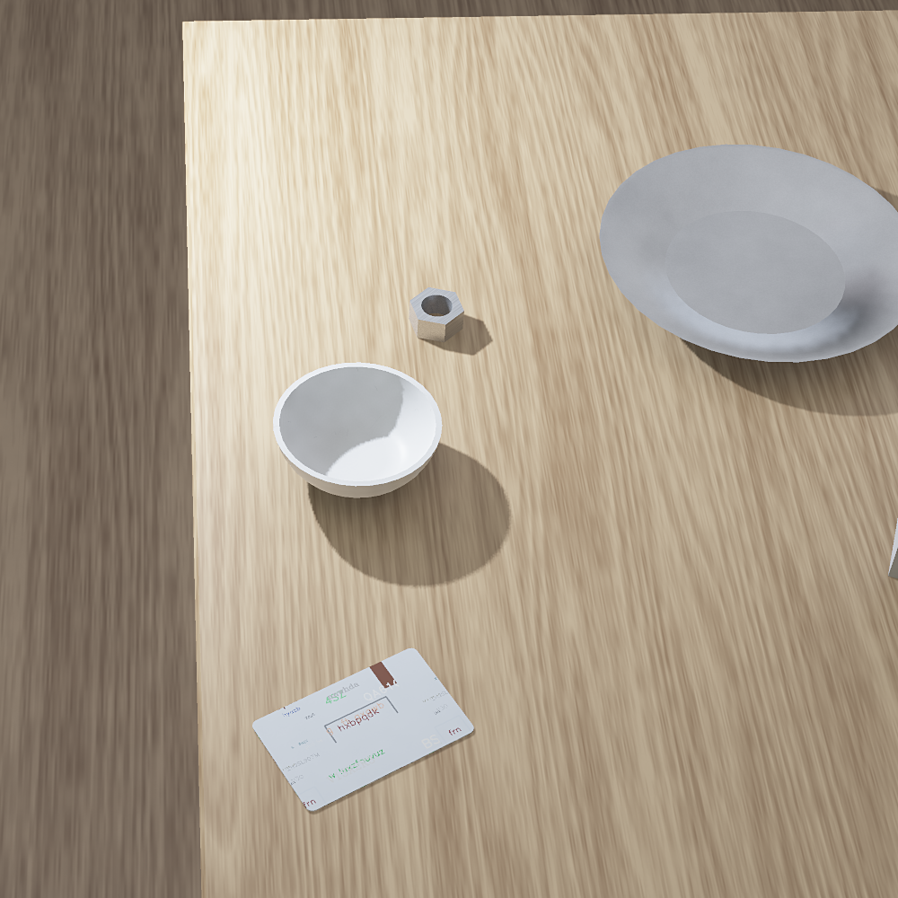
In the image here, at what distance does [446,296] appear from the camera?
1.086 meters

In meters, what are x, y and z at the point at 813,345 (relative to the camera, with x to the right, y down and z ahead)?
(0.192, -0.055, 1.076)

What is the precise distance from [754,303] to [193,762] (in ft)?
2.441

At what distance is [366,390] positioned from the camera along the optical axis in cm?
103.2

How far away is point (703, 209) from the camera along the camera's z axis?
1157 millimetres

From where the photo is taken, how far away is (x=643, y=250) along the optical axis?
3.692ft

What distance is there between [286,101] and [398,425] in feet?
0.906

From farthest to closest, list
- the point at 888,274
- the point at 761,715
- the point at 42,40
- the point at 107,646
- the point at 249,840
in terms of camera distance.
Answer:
the point at 42,40, the point at 107,646, the point at 888,274, the point at 761,715, the point at 249,840

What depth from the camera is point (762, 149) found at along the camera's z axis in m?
1.172

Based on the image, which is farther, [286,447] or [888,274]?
[888,274]

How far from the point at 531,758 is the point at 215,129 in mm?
464

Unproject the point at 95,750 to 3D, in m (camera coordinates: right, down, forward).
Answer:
(-0.288, 0.246, 1.662)

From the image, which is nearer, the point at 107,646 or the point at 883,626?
the point at 883,626

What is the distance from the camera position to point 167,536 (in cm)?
181.7

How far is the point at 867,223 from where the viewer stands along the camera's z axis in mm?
1143

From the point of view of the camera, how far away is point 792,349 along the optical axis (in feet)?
3.514

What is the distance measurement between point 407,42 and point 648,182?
0.660 ft
